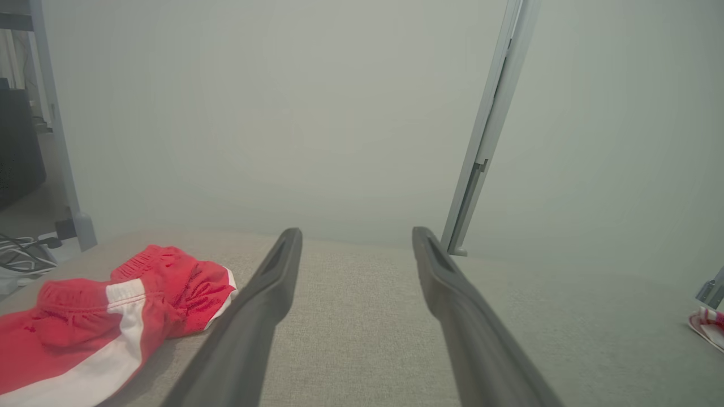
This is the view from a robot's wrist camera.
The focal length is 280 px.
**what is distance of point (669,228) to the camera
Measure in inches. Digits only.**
31.4

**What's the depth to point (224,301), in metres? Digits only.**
0.264

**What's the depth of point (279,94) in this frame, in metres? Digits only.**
0.607

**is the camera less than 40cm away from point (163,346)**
Yes.

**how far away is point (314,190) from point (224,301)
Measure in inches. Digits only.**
18.1

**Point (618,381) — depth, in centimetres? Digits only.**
25.7

